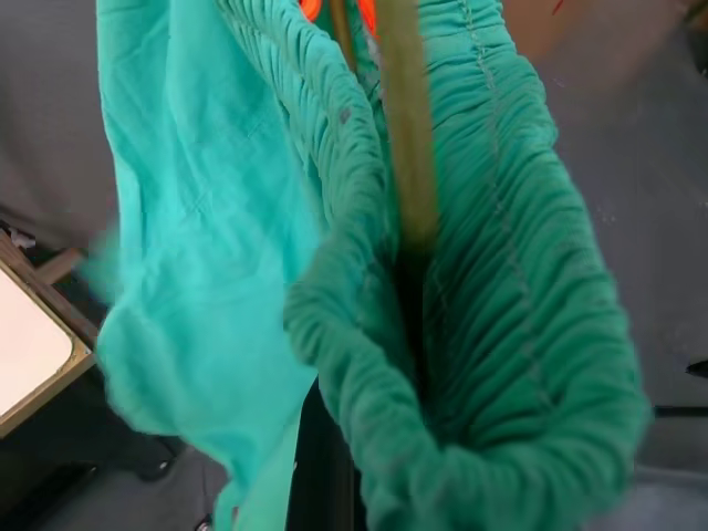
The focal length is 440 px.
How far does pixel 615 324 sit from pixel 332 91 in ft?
0.206

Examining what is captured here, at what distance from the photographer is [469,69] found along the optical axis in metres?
0.085

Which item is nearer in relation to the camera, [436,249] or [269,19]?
[436,249]

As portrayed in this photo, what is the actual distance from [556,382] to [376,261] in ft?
0.104

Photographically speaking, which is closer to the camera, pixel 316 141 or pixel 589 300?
pixel 589 300

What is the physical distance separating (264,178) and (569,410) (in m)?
0.125

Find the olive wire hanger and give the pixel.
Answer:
[404, 145]

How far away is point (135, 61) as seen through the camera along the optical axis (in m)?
0.162

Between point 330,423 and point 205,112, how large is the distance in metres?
0.130

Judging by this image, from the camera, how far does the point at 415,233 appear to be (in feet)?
0.234

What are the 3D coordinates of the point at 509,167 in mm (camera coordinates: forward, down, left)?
(73, -17, -27)

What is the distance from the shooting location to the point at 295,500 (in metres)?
0.064

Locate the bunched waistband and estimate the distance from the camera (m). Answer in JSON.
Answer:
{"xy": [498, 278], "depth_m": 0.070}

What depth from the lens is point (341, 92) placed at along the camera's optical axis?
3.22 inches

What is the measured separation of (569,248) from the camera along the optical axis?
0.066 meters

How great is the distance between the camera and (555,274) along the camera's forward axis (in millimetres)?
67

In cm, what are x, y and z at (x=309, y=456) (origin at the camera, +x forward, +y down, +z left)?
(6.8, 2.9, 0.6)

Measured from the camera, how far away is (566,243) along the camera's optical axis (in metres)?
0.066

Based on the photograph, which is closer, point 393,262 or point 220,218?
point 393,262
